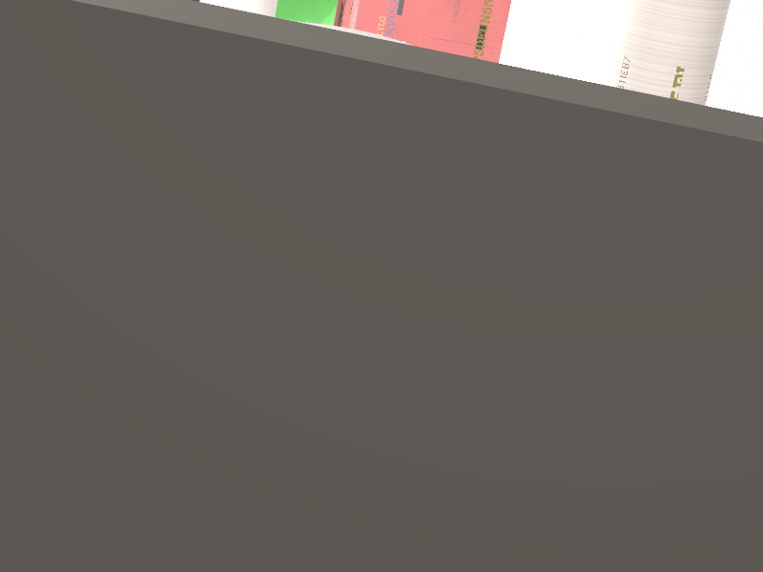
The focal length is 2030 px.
At what distance from the camera does the spot at <398, 4> appear?
[A] 117.6 centimetres
[B] 56.6 centimetres
[C] 81.6 centimetres
[D] 169.7 centimetres
C
Camera distance of the spot at <472, 292>?
[A] 57.0 centimetres
[B] 33.8 centimetres
[C] 96.0 centimetres
B
From this vantage point, how far off is the spot at <543, 23>?
[A] 141.8 centimetres
[B] 81.4 centimetres
A
Looking at this photo, what's the depth of the spot at <631, 4>?
[A] 149.5 centimetres
[B] 230.5 centimetres
[C] 62.9 centimetres
[D] 97.0 centimetres
D
From the camera, how far is the spot at <602, 531>?
[A] 34.9 centimetres
[B] 68.6 centimetres
A
